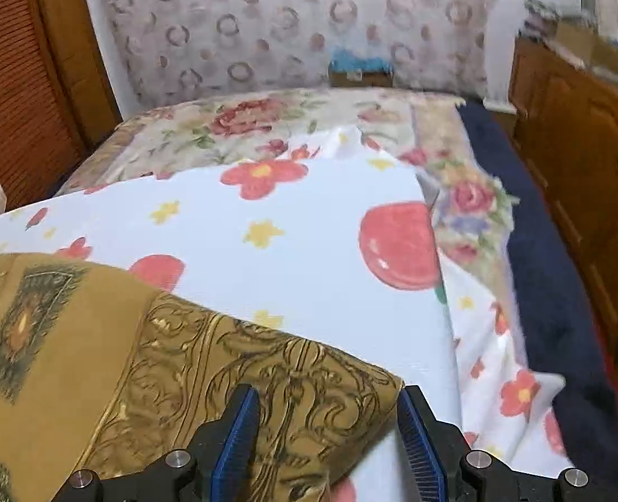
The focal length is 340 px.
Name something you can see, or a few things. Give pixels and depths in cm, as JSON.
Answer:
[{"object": "bed", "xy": [308, 261], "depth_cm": 16.7}]

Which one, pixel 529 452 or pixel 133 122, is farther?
pixel 133 122

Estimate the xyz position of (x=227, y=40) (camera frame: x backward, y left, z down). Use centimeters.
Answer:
(-164.6, 46.3, -119.5)

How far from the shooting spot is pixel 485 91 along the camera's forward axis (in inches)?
63.03

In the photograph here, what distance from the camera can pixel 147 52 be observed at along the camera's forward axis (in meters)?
1.68

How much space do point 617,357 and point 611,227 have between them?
442 millimetres

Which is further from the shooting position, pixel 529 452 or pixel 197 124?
pixel 197 124

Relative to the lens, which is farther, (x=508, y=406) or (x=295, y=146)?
(x=295, y=146)

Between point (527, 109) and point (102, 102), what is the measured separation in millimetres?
2330

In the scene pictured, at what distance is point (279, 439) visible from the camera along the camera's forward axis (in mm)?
97

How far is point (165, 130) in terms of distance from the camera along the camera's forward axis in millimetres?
1111

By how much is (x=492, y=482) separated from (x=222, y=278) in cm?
14.2

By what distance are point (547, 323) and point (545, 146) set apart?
1290 mm

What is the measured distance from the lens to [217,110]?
119.3 cm

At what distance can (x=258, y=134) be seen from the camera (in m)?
0.97

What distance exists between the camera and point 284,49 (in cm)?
167.1

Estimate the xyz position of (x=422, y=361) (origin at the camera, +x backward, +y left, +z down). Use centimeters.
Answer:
(-12.4, -4.4, 4.2)

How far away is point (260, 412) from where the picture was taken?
105mm
